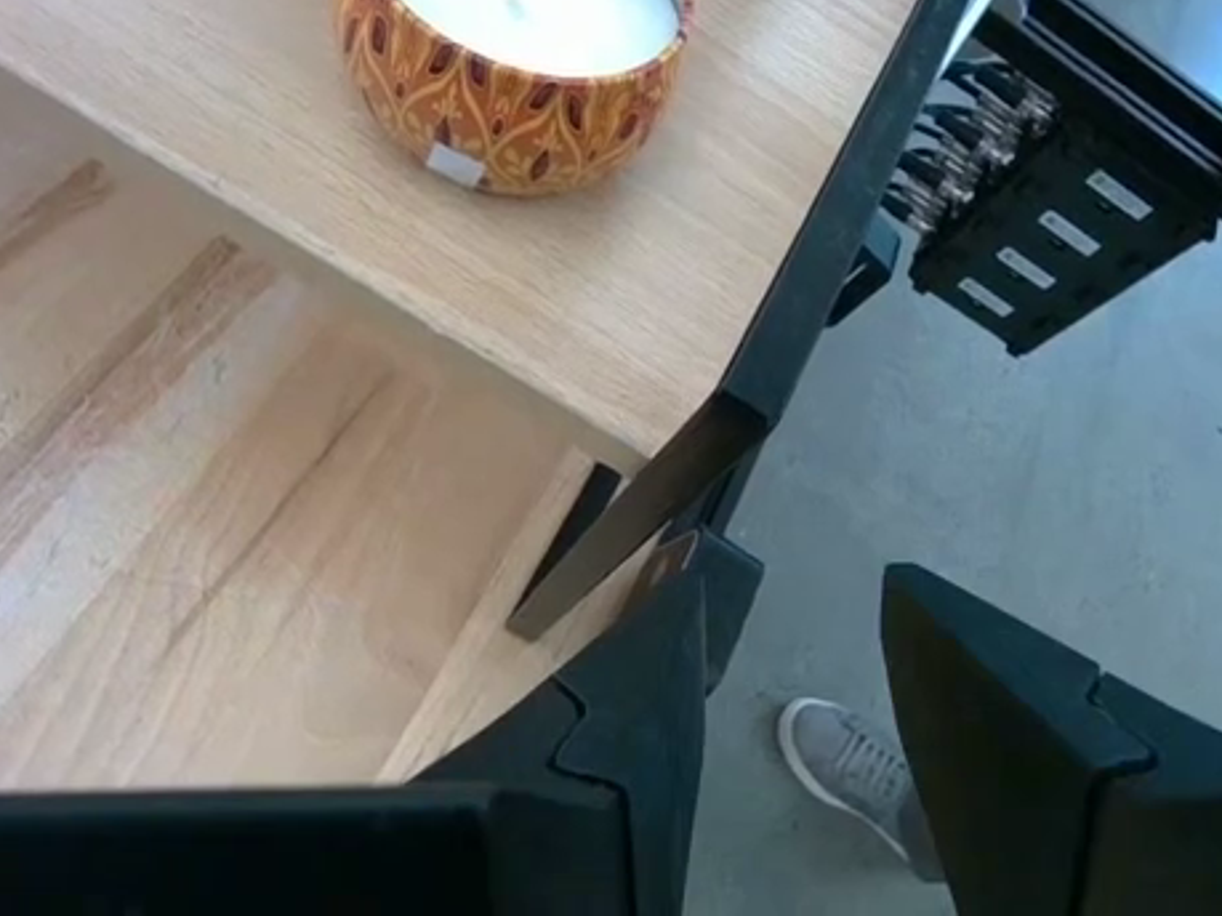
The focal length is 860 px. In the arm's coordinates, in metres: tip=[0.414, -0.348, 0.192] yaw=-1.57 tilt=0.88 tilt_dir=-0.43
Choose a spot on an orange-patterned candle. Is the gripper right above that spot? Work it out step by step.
Orange-patterned candle: at (509, 54)
Where the gripper would land: (465, 741)
Offset right in the picture ≈ -0.040 m (measured parallel to the ground, though from here the point appears right of the landing spot)
Offset up in the picture ≈ 0.089 m
Picture right, in the arm's axes = (cos(yaw), sin(yaw)) = (cos(-1.57), sin(-1.57)) = (0.001, -1.000)
Picture up, in the arm's axes = (-sin(yaw), cos(yaw)) = (1.000, 0.001)
Move = offset right × picture right + offset up × picture up = -0.040 × (0.001, -1.000) + 0.089 × (1.000, 0.001) = (0.089, 0.040) m
New position = tip + move = (0.414, -0.348) + (0.089, 0.040) = (0.503, -0.308) m
Distance to move = √(0.089² + 0.040²) = 0.098 m
Lined up (within 0.02 m)? 0.098 ≥ 0.02, so no
